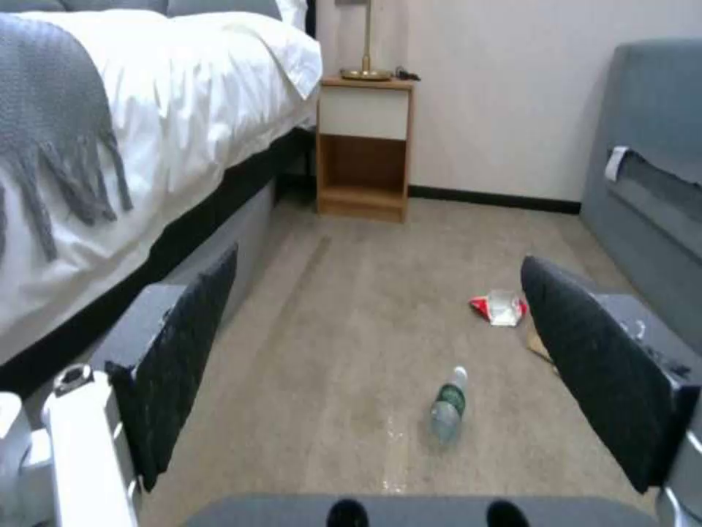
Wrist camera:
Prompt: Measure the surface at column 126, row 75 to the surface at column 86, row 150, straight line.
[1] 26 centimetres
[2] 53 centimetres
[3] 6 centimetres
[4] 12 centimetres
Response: 4

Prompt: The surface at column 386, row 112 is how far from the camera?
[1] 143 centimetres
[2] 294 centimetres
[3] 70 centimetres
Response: 1

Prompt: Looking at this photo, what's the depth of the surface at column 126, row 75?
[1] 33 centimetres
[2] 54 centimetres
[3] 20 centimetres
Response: 2

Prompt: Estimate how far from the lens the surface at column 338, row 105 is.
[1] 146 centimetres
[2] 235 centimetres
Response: 1

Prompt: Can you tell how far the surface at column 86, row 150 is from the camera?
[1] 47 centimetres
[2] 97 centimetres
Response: 1

